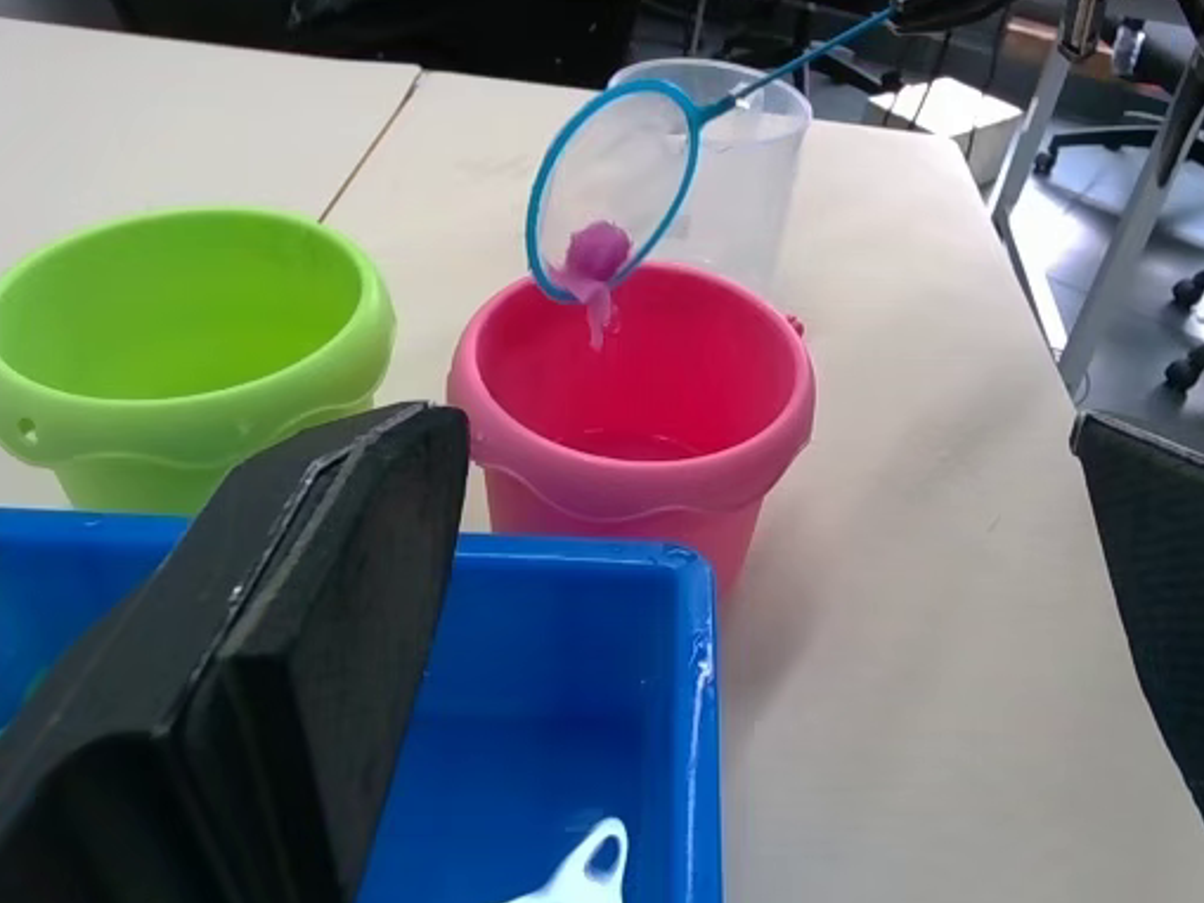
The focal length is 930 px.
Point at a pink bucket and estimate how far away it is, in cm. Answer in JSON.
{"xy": [663, 433], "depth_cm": 36.3}
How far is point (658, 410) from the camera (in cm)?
35.8
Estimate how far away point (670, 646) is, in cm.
22.5
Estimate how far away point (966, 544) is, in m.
0.378
